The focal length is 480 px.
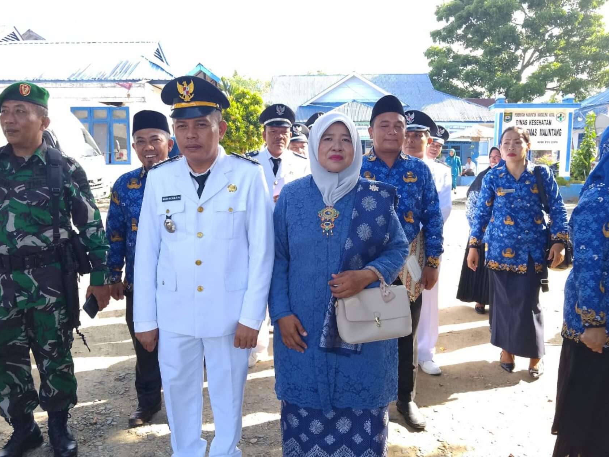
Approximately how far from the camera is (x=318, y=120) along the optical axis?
7.45 ft

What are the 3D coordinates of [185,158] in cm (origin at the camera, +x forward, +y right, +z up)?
(255, -63, 37)

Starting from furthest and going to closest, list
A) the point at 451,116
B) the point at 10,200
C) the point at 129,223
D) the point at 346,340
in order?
the point at 451,116
the point at 129,223
the point at 10,200
the point at 346,340

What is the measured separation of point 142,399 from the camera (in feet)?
10.6

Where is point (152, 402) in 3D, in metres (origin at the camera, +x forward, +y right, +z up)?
(3.25, -1.03, -1.18)

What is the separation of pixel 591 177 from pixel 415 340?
150 cm

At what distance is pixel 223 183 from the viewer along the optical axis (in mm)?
2444

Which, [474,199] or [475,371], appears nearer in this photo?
[475,371]

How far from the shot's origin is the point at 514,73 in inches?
1301

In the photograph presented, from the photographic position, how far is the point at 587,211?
227 cm

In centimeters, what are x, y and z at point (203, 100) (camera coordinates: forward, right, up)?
(240, -50, 64)

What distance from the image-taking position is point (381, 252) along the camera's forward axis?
2.32 m

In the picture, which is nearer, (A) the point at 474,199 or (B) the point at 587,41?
(A) the point at 474,199

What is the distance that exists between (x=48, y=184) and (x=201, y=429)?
5.44 feet

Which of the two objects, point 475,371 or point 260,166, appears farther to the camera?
point 475,371

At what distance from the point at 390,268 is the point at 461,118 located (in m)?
27.1

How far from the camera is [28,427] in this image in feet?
9.12

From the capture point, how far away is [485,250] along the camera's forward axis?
166 inches

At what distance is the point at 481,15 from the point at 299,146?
104ft

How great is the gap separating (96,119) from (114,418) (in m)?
17.2

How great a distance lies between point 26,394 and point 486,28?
36.2 m

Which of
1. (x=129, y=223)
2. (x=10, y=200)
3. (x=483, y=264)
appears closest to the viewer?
(x=10, y=200)

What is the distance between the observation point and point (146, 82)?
18.7 meters
